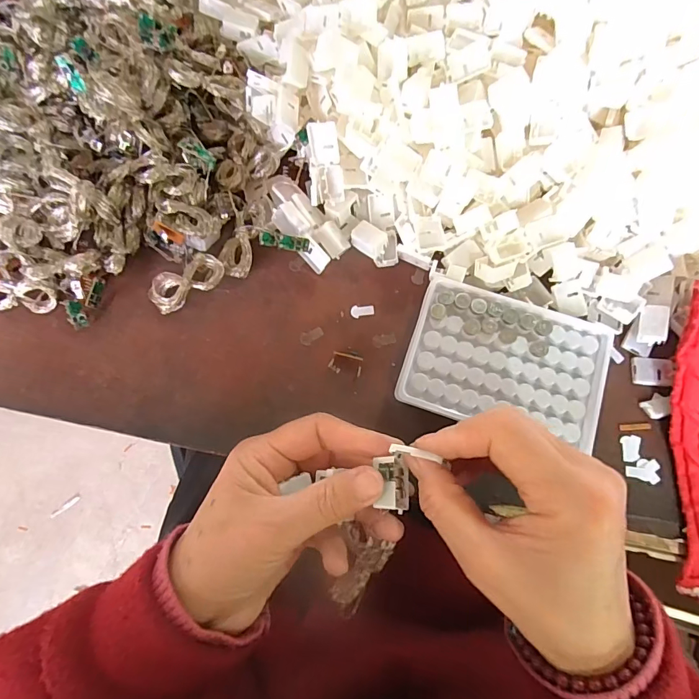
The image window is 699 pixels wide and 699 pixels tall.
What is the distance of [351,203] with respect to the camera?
33.1 cm

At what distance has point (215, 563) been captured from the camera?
195 mm

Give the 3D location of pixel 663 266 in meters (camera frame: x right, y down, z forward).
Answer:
(0.222, -0.059, 0.304)

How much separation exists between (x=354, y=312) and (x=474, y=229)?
0.343 ft

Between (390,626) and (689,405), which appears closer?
(689,405)

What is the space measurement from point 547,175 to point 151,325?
0.309 metres

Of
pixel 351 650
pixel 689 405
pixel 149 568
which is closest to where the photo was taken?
pixel 149 568

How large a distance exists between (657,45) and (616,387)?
9.06 inches

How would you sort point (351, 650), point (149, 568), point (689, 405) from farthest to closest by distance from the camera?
1. point (351, 650)
2. point (689, 405)
3. point (149, 568)

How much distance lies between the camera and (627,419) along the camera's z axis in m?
0.307

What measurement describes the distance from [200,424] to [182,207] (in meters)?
0.160

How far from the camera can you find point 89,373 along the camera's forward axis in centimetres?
31.3

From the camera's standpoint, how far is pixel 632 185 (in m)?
0.303

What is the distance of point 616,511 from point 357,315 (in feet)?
0.684

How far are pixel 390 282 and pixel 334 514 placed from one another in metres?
0.188

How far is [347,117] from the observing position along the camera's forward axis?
29.3cm

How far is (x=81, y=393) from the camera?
30.9 cm

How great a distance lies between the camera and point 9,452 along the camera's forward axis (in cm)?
100.7

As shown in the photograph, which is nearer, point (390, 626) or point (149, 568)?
point (149, 568)

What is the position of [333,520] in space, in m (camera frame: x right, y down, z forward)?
(-0.008, 0.082, 0.206)

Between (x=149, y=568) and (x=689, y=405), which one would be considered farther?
(x=689, y=405)

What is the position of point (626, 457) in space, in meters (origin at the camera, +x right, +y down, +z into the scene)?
(0.192, 0.075, 0.299)

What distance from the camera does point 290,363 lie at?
0.316 metres
